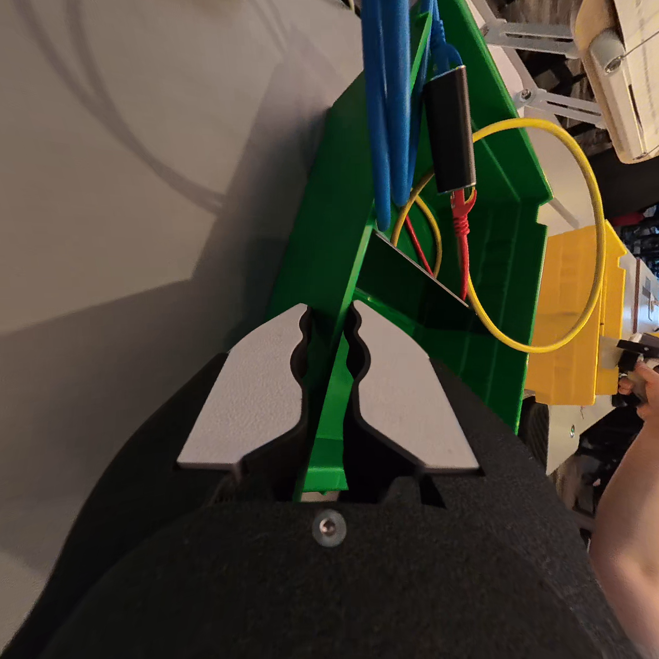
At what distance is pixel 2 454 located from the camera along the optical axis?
13.1 centimetres

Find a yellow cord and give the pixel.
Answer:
(601,242)

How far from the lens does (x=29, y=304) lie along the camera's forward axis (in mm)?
133

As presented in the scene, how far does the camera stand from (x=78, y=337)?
5.68 inches

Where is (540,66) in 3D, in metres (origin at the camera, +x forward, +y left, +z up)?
(1.966, -1.475, 1.835)

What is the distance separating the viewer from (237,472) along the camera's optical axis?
6.3 centimetres

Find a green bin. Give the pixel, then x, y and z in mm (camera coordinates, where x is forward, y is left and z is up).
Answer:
[323,242], at (157, 3, 48)

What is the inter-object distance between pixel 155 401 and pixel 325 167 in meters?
0.180

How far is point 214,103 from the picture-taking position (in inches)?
6.96

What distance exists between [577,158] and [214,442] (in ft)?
1.002

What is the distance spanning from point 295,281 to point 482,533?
0.478 feet

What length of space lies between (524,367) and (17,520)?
335 mm

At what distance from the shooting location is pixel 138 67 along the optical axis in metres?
0.153

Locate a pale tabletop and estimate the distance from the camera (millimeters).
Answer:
(119, 167), 150 millimeters

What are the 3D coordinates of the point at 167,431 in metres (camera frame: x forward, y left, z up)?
(0.070, 0.039, -0.024)

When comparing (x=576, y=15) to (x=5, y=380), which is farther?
(x=576, y=15)

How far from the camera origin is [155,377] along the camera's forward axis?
165 millimetres

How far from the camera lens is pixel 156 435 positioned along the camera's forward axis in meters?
0.069

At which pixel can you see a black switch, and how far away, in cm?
(450, 130), 14.5 cm

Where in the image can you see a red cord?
(461, 238)

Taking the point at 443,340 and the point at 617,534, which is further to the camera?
the point at 617,534

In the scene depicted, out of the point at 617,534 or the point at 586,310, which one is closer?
the point at 586,310
